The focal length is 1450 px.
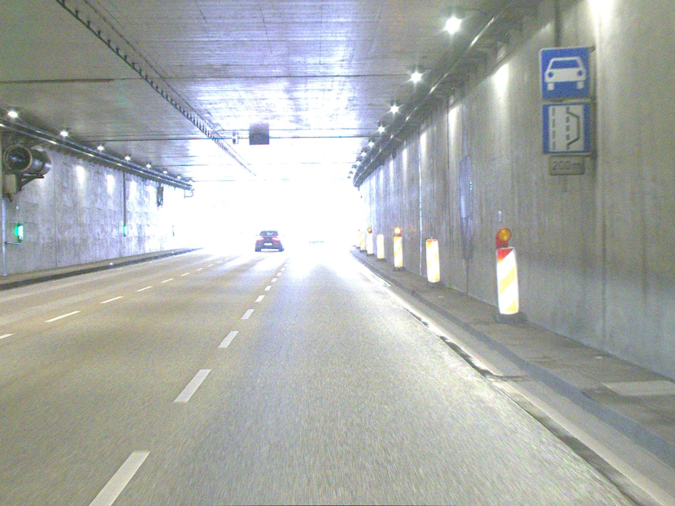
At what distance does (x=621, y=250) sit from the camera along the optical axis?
15920mm

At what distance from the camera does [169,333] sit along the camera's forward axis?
2176 centimetres

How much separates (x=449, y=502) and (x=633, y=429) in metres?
2.94

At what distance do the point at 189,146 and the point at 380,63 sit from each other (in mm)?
31117

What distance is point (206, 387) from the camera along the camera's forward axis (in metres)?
14.6

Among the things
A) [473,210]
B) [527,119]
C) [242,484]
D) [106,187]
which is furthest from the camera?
[106,187]

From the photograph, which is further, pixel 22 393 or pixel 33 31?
pixel 33 31

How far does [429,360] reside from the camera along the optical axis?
1752 cm

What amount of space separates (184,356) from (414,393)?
15.1 feet

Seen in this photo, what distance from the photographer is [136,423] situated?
11740 mm

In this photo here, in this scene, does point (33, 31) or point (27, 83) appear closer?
point (33, 31)

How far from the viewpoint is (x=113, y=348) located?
1898cm

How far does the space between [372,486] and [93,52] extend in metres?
21.5

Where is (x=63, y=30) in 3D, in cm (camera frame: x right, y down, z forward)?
(-488, -394, 2572)

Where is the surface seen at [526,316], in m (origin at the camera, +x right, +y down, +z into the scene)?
(2.85, 0.95, 21.80)

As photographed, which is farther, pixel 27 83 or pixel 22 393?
pixel 27 83

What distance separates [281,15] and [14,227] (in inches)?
817

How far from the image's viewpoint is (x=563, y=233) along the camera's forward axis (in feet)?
64.9

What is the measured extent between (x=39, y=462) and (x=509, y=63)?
16696 mm

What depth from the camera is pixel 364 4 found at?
23238 mm

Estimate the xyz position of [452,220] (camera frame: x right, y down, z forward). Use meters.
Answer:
(2.95, -0.84, 37.26)

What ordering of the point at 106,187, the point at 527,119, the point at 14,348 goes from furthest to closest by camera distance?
the point at 106,187 > the point at 527,119 > the point at 14,348

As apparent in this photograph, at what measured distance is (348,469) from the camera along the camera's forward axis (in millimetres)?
9571
